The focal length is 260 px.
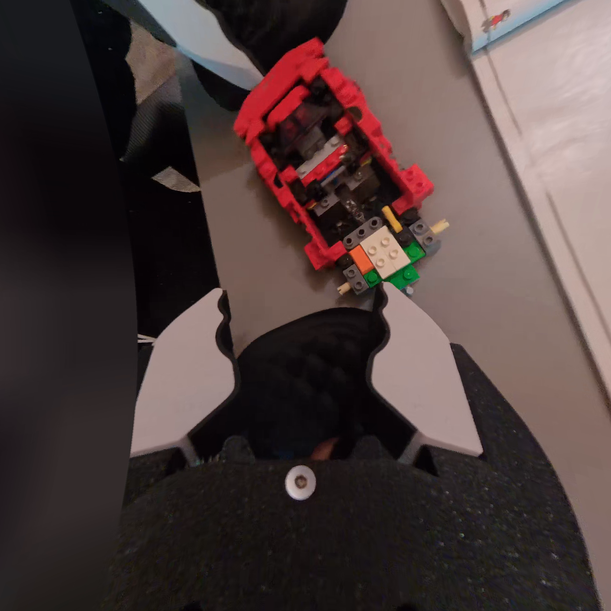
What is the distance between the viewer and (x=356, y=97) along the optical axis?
13.5cm

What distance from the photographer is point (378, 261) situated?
0.14m

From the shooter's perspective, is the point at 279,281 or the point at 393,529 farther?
the point at 279,281

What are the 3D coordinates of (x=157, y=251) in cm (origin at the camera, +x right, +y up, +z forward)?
(-13.5, 4.9, 23.3)

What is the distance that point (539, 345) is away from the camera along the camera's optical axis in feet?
0.39

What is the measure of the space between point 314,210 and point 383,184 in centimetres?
4.1

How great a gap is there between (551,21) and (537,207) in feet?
0.29

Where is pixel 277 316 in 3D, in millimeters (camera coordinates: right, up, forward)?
(-19, -8, 176)

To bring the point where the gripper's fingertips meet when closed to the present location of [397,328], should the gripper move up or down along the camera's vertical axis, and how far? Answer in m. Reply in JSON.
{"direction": "down", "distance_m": 0.018}

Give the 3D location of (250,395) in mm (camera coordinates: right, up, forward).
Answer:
(-34, -56, 159)

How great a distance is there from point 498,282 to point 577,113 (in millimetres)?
82

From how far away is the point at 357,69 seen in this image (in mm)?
162

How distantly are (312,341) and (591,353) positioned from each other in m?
0.12

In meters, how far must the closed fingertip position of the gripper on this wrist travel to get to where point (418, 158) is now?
0.10

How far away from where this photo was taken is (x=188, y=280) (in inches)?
9.04

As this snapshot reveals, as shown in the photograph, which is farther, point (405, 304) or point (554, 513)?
point (405, 304)

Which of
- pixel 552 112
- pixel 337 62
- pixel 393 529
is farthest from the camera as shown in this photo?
pixel 337 62

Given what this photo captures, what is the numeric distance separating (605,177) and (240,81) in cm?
19.1

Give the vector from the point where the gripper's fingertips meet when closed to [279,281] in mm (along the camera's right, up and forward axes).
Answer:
(-17, 7, 33)

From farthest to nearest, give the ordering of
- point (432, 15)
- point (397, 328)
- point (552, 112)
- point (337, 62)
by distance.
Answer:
point (337, 62), point (432, 15), point (552, 112), point (397, 328)

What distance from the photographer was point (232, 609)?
36 millimetres

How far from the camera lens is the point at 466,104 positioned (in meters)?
0.14

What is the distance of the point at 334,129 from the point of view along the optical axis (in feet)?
0.49

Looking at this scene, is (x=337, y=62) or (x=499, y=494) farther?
(x=337, y=62)

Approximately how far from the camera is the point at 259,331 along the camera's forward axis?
0.18m

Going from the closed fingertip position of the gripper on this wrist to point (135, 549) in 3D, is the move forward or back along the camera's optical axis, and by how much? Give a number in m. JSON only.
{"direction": "back", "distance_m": 0.102}

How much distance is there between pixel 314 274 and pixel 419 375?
0.10m
